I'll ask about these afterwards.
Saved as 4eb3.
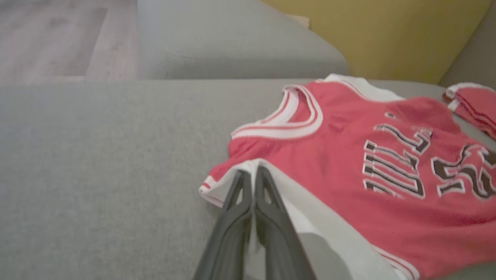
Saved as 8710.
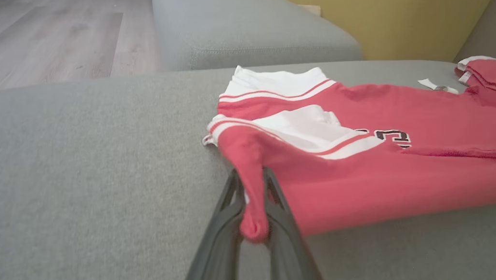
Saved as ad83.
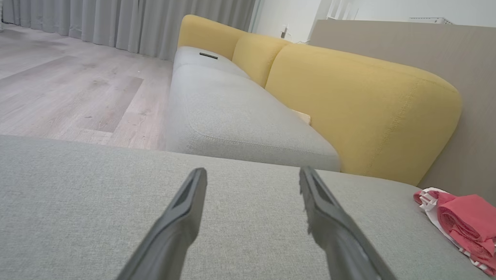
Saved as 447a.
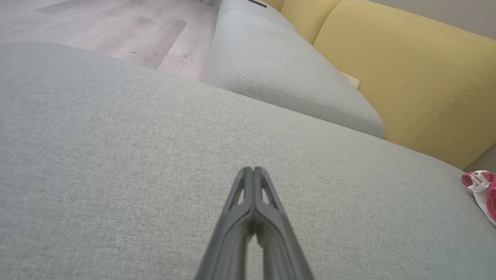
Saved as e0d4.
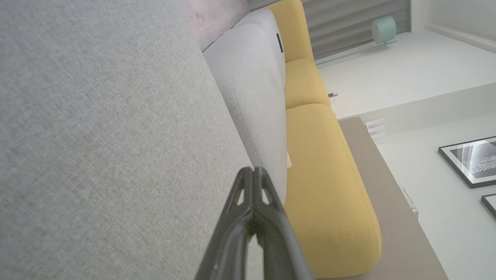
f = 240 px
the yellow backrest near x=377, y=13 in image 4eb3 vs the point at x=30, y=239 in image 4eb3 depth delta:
52.5 centimeters
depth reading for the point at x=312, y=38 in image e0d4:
357.0 centimeters
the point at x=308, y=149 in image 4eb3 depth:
22.0 centimeters
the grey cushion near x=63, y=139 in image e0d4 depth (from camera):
13.4 centimeters
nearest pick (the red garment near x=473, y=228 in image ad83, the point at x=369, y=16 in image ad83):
The red garment near x=473, y=228 in image ad83
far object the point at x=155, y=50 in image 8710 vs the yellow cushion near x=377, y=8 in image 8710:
The point at x=155, y=50 in image 8710
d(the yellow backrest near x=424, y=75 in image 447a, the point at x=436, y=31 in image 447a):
17.6 centimeters
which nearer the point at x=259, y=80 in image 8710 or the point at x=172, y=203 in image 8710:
The point at x=172, y=203 in image 8710
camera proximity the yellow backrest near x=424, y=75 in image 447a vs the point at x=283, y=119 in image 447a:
The point at x=283, y=119 in image 447a
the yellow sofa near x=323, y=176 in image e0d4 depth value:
105.8 centimeters
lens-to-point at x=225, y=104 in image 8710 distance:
26.9 centimeters
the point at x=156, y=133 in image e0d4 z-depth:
20.9 centimeters
